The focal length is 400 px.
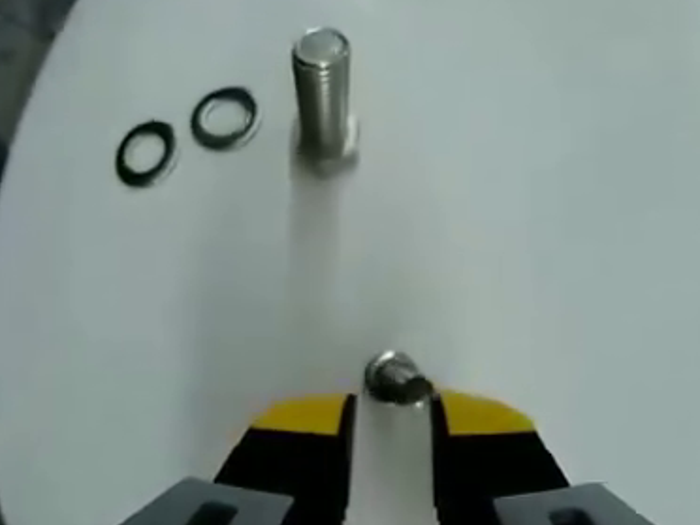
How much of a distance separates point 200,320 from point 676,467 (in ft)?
0.837

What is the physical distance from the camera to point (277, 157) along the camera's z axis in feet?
0.568

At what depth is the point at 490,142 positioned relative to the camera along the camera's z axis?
0.177m

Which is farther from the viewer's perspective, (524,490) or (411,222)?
(411,222)

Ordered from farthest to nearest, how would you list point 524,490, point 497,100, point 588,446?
point 497,100 > point 588,446 > point 524,490

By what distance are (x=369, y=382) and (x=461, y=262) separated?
2.49 inches

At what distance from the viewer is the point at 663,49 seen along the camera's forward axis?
20.2 centimetres

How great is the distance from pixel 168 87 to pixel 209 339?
131mm

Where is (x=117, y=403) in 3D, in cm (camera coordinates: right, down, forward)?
(-10.3, 6.5, 14.8)

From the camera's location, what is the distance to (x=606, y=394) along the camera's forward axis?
0.152 m

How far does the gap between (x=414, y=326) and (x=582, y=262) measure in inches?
3.41

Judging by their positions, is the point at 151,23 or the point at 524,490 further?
the point at 151,23

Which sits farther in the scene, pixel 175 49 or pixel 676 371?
pixel 175 49

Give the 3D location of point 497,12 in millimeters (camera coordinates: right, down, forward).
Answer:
(90, -153, 199)

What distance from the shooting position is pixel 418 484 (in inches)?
5.69

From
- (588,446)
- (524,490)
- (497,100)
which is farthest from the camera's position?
(497,100)

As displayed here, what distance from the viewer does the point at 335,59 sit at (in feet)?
0.360

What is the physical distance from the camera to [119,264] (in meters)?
0.161

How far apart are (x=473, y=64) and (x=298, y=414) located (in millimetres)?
189

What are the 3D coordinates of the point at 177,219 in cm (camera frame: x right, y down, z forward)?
(-7.7, -1.8, 16.6)

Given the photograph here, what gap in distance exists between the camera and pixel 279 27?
0.626 feet

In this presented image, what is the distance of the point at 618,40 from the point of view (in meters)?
0.200
